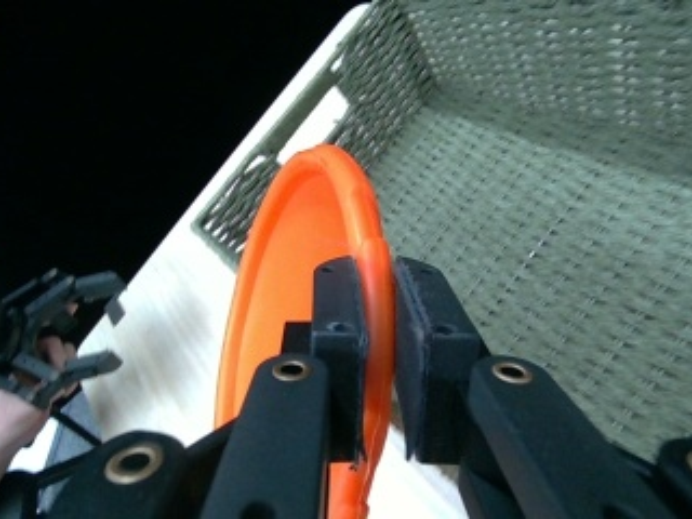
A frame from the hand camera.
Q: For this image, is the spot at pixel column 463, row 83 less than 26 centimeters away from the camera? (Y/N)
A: N.
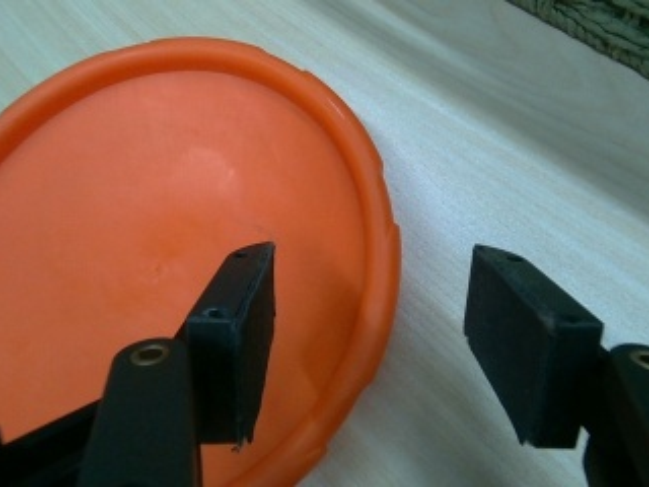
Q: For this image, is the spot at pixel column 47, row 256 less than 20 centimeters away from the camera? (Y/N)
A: Y.
